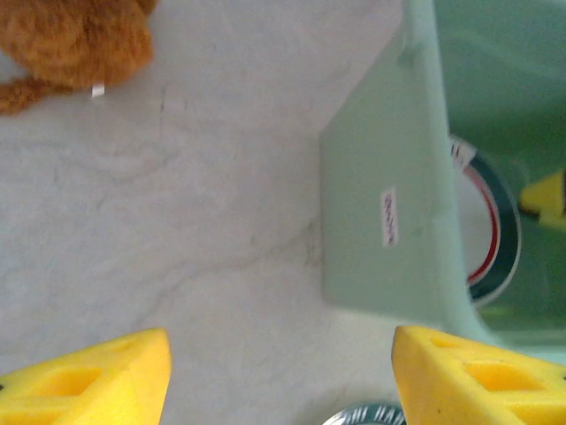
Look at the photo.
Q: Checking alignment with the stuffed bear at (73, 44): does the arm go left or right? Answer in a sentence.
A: The lateral correction needed for the stuffed bear at (73, 44) is to the left.
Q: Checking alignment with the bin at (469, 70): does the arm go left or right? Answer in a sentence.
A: The lateral correction needed for the bin at (469, 70) is to the right.
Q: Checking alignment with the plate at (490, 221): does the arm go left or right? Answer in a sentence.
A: The lateral correction needed for the plate at (490, 221) is to the right.
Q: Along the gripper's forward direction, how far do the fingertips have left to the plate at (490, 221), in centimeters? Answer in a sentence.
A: Depth-wise, along the approach, the plate at (490, 221) lies in front of the fingers by 25.9 centimeters.
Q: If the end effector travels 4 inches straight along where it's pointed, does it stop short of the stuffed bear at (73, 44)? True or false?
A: true
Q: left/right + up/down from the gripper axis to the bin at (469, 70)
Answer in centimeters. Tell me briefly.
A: Go 17.1 centimeters right and 5.3 centimeters up.
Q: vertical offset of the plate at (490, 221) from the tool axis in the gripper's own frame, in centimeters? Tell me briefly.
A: The gripper should go 9.7 centimeters down.
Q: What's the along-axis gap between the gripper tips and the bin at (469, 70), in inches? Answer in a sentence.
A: Along the tool axis, the bin at (469, 70) sits beyond the tool tip by 10.4 inches.
